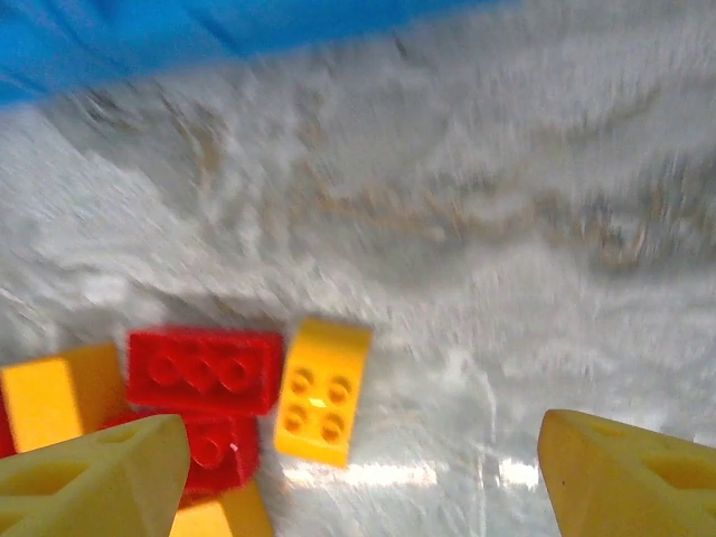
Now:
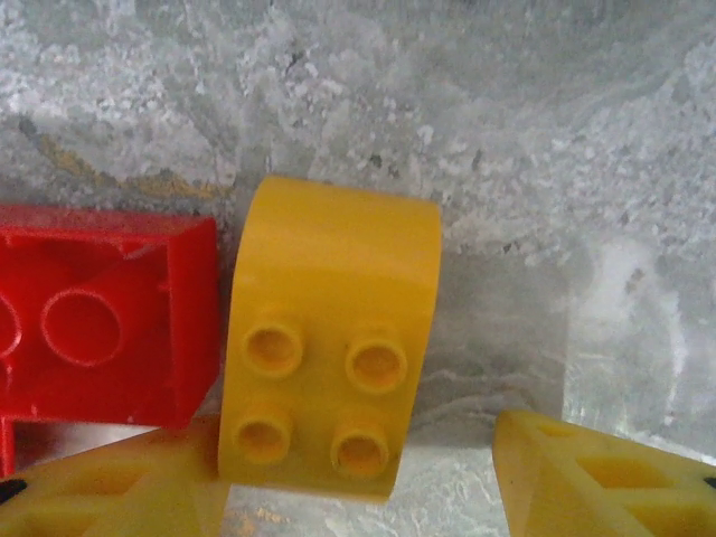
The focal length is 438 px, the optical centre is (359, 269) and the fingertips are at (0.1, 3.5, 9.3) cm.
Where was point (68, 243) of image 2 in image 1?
[227, 343]
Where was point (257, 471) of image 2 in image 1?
[291, 441]
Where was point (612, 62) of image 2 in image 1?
[441, 273]
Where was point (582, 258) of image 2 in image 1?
[439, 354]
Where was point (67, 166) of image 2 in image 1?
[227, 311]
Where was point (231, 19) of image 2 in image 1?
[292, 257]
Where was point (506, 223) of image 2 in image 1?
[403, 337]
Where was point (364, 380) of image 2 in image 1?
[333, 402]
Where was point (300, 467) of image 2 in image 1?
[307, 439]
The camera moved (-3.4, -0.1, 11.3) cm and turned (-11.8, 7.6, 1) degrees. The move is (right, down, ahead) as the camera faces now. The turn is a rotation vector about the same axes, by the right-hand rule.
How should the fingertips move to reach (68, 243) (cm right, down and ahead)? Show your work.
Match in image 1: (227, 343)
Lens distortion: small
Without the rotation = (227, 343) rotated by (11.8, -7.6, -1) degrees = (163, 256)
Shift in x = 163 - 68 = 95 px
Pixels from centre = 163 - 359 = -196 px
Depth = (focal length · move right - pixels from centre · move ahead) / shift = (438 · (-3.4) - (-196) · 11.3) / 95 = (-1489.2 - (-2214.8)) / 95 = 725.6 / 95 = 7.6 cm
Right of the camera = (x - centre x) · depth / focal length = (68 - 359) · 7.6 / 438 = -5.0 cm
Down from the camera = (y - centre y) · depth / focal length = (243 - 269) · 7.6 / 438 = -0.5 cm
Offset = (right, down, depth) - fingertips = (-5.0, -0.5, 7.6) - (0.1, 3.5, 9.3) = (-5.1, -4.0, -1.7) cm
If I closed now, would that point be between the fingertips? no
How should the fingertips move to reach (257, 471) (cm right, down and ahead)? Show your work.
Match in image 1: (291, 441)
Lens distortion: small
Without the rotation = (291, 441) rotated by (11.8, -7.6, -1) degrees = (238, 348)
Shift in y = 348 - 471 = -123 px
Pixels from centre = 348 - 269 = 79 px
Depth = (focal length · move down - pixels from centre · move ahead) / shift = (438 · (-0.1) - 79 · 11.3) / (-123) = (-43.8 - 892.7) / (-123) = -936.5 / (-123) = 7.6 cm
Right of the camera = (x - centre x) · depth / focal length = (257 - 359) · 7.6 / 438 = -1.8 cm
Down from the camera = (y - centre y) · depth / focal length = (471 - 269) · 7.6 / 438 = 3.5 cm
Offset = (right, down, depth) - fingertips = (-1.8, 3.5, 7.6) - (0.1, 3.5, 9.3) = (-1.9, 0.0, -1.7) cm
If I closed now, would that point be between the fingertips? yes
